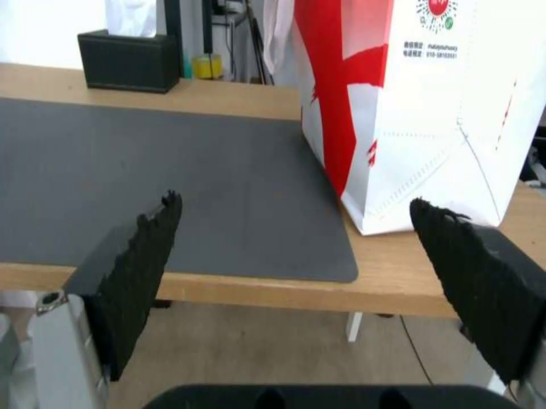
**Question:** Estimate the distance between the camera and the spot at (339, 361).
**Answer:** The spot at (339, 361) appears at a camera distance of 123.1 centimeters.

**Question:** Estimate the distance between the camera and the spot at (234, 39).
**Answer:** The spot at (234, 39) appears at a camera distance of 192.7 centimeters.

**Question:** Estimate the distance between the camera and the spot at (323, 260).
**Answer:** The spot at (323, 260) appears at a camera distance of 30.2 centimeters.

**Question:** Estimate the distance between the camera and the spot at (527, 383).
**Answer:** The spot at (527, 383) appears at a camera distance of 7.4 centimeters.

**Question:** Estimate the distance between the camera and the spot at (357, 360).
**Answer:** The spot at (357, 360) appears at a camera distance of 124.3 centimeters.

